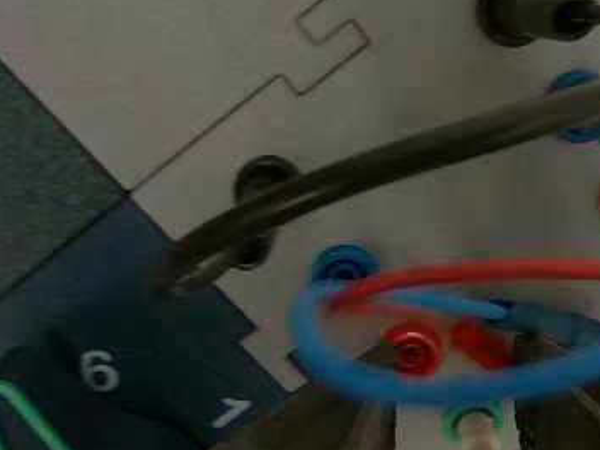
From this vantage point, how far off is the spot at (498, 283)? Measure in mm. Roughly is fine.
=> Along the camera's viewing axis, the spot at (498, 283) is 145 mm out.
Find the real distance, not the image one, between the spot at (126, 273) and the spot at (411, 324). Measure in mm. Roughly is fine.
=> Measured in 3D, the distance from the spot at (126, 273) to the spot at (411, 324) is 58 mm.
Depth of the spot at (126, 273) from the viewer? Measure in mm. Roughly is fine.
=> The distance from the camera to the spot at (126, 273) is 150 mm.
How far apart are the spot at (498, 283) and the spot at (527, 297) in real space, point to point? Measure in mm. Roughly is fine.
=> The direct distance between the spot at (498, 283) and the spot at (527, 297) works out to 7 mm.
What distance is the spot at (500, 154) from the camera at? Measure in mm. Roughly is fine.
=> The z-distance from the camera to the spot at (500, 154) is 136 mm.
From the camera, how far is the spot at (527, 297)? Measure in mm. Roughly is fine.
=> The distance from the camera to the spot at (527, 297) is 147 mm.
